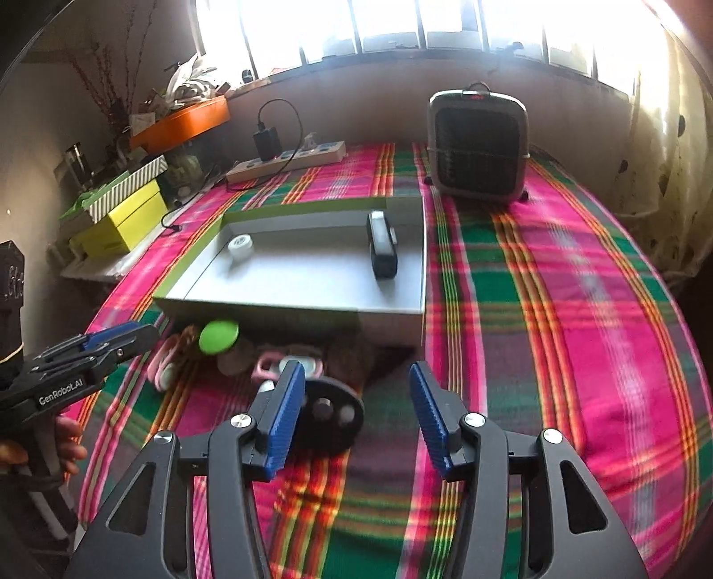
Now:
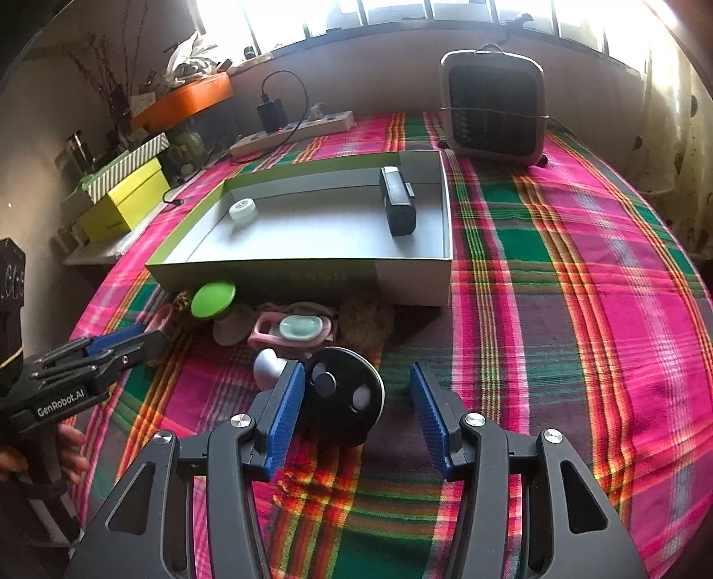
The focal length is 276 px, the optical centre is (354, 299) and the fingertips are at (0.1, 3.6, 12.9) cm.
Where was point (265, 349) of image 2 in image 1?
[265, 382]
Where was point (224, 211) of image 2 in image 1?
[223, 245]
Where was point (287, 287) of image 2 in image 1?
[283, 328]
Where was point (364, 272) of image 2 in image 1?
[349, 319]
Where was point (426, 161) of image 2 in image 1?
[410, 207]
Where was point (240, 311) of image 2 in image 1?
[242, 347]
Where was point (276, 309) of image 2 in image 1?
[274, 349]
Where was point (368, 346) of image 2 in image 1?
[352, 382]
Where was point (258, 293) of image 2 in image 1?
[256, 330]
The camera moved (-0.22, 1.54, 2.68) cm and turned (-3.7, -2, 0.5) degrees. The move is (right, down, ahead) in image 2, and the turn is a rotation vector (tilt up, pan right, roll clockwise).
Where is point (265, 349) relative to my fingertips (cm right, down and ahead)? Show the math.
Same point in image 1: (265, 382)
Lens distortion: too large to triangulate
Depth by eye: about 12.8 cm
Right of the camera: about -4.3 cm
Down from the camera: about 2.5 cm
Offset = (right, down, depth) - fingertips = (-4.3, 2.5, 12.8) - (0.1, 3.6, 12.9) = (-4.4, -1.1, -0.1) cm
Would closing now pinch that exact spot? maybe
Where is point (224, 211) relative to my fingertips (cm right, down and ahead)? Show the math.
Same point in image 1: (223, 245)
Lens distortion: too large to triangulate
Depth by eye: about 28.4 cm
Right of the camera: about -15.1 cm
Down from the camera: about -10.2 cm
Offset = (right, down, depth) - fingertips = (-15.1, -10.2, 28.4) - (0.1, 3.6, 12.9) = (-15.2, -13.8, 15.5) cm
Would closing now pinch that exact spot? no
